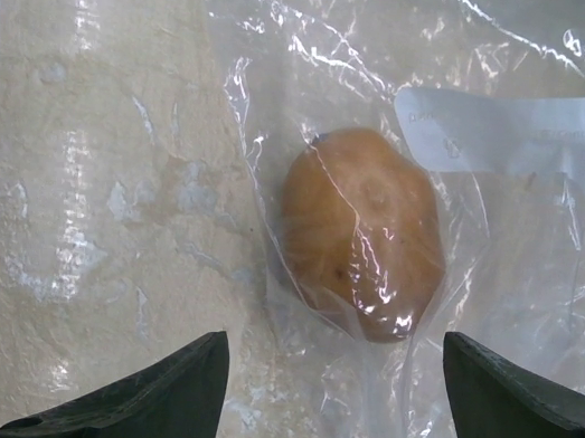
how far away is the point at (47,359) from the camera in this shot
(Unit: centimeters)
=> I'd say 22.0 centimeters.
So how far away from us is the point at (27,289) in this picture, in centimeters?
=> The depth is 21.8 centimeters.
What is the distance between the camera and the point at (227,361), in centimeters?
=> The depth is 14.2 centimeters.
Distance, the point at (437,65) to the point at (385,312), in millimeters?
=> approx 128 millimeters
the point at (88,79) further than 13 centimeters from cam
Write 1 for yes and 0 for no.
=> 1
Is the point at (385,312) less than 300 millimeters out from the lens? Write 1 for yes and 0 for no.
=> 1
